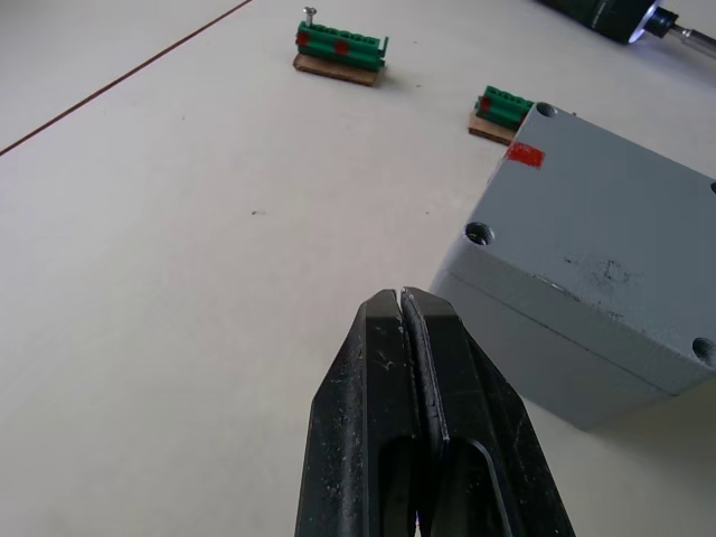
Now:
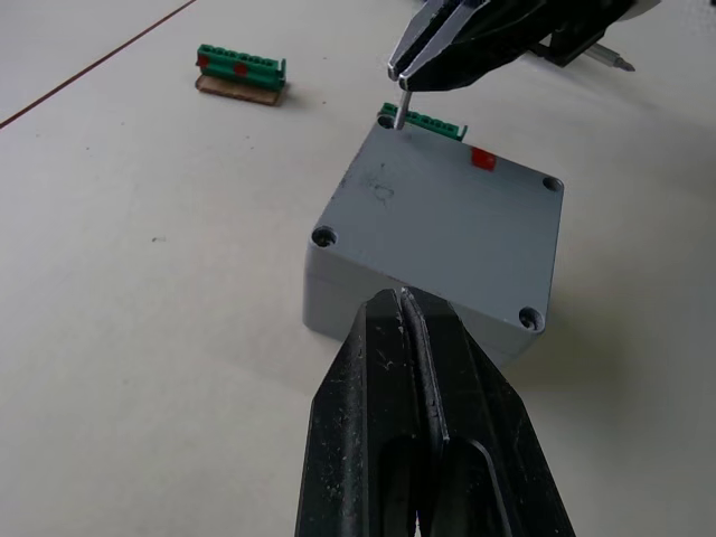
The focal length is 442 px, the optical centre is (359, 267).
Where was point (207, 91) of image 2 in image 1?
[305, 69]
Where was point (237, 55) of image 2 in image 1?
[339, 32]
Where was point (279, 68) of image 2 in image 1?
[380, 47]
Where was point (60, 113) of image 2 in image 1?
[155, 85]
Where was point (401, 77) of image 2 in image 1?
moved
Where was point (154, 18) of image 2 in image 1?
out of view
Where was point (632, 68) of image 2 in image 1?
out of view
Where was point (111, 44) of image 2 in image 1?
[202, 19]
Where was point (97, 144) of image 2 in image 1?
[194, 117]
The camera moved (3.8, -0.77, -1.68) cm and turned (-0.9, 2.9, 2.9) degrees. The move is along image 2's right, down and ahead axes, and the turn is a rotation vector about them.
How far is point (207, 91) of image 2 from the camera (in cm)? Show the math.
Same point in image 1: (305, 69)
Lens distortion: small
With the camera's turn undone = (305, 69) rotated by (0.9, -2.9, -2.9) degrees = (271, 63)
Parallax in x = 271 − 207 = 64 px
Pixels from centre = 271 − 359 = -88 px
Depth = (focal length × move right − pixels from centre × move ahead) / parallax = (442 × 3.8 − (-88) × (-1.68)) / 64 = (1679.6 − 147.84) / 64 = 1531.76 / 64 = 23.9 cm
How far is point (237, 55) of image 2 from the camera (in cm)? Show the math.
Same point in image 1: (339, 32)
Lens distortion: small
With the camera's turn undone = (339, 32) rotated by (0.9, -2.9, -2.9) degrees = (304, 24)
Parallax in x = 304 − 237 = 67 px
Pixels from centre = 304 − 359 = -55 px
Depth = (focal length × move right − pixels from centre × move ahead) / parallax = (442 × 3.8 − (-55) × (-1.68)) / 67 = (1679.6 − 92.4) / 67 = 1587.2 / 67 = 23.7 cm
